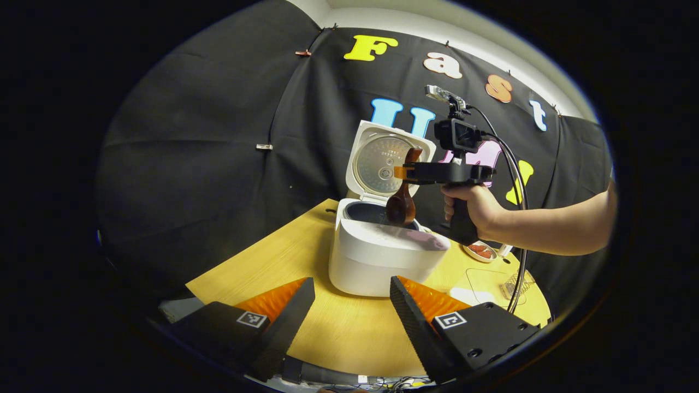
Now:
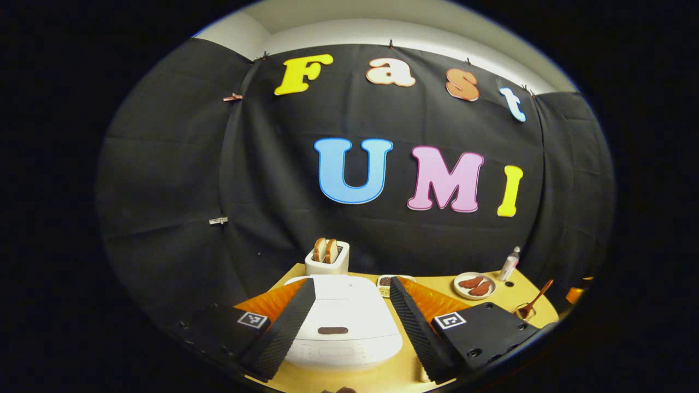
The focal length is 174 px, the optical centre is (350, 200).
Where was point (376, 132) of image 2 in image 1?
[424, 104]
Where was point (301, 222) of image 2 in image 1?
[342, 161]
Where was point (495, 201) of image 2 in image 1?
[505, 186]
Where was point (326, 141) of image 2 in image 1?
[383, 100]
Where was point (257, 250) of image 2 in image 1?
[290, 182]
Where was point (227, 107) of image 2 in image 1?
[297, 59]
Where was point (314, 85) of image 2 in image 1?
[379, 58]
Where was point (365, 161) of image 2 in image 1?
[411, 123]
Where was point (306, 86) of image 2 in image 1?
[372, 58]
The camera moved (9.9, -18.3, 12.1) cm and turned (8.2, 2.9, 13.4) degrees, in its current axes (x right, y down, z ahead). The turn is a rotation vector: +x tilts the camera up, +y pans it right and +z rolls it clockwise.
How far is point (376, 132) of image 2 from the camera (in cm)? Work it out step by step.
In image 1: (424, 104)
Lens distortion: too large to triangulate
Depth by eye ~ 63.3 cm
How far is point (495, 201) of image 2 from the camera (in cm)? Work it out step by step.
In image 1: (505, 186)
Lens distortion: too large to triangulate
Depth by eye ~ 58.5 cm
